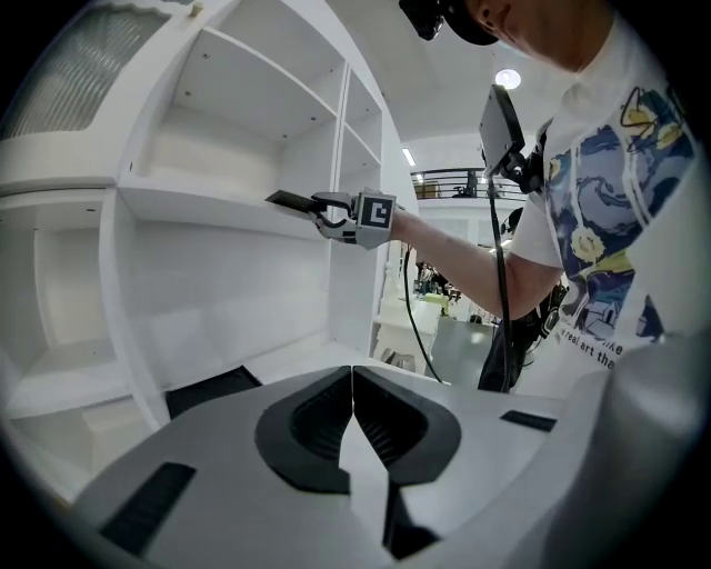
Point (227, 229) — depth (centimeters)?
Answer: 38.5cm
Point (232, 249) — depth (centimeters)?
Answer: 40.9cm
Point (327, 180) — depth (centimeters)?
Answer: 38.5cm
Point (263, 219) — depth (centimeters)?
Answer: 32.8cm
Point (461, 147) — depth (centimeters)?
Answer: 318.0cm
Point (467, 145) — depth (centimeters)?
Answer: 309.3cm
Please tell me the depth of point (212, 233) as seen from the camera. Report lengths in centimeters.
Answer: 35.4cm
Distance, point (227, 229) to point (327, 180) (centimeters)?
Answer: 30.2cm
